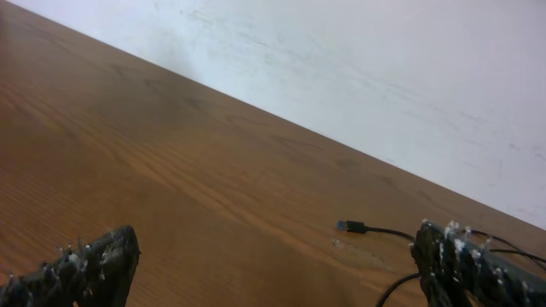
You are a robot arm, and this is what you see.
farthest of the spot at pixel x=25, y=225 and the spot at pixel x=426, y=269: spot at pixel x=25, y=225
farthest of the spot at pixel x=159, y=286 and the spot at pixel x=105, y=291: spot at pixel x=159, y=286
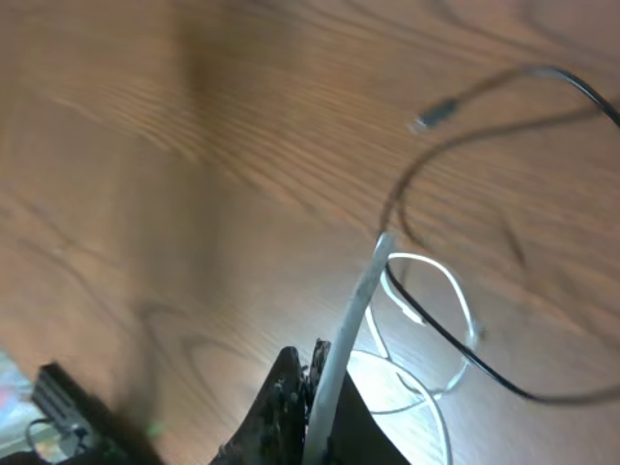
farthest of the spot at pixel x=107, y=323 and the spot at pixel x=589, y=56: spot at pixel x=107, y=323
